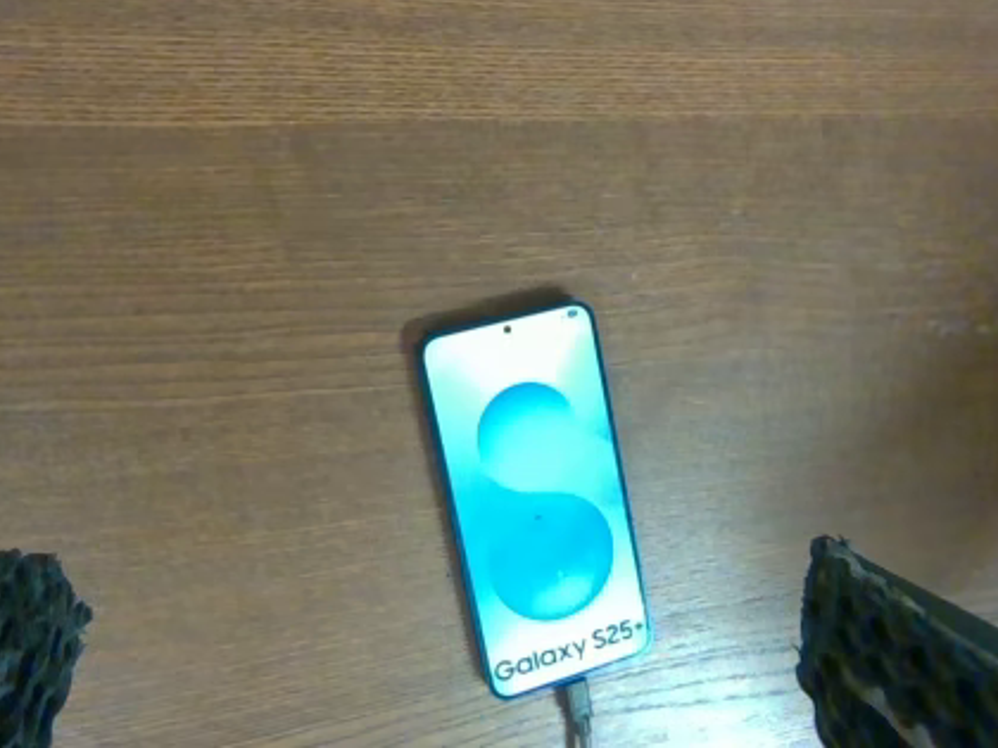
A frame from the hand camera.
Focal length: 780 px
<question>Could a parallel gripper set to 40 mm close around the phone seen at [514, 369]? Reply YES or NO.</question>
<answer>NO</answer>
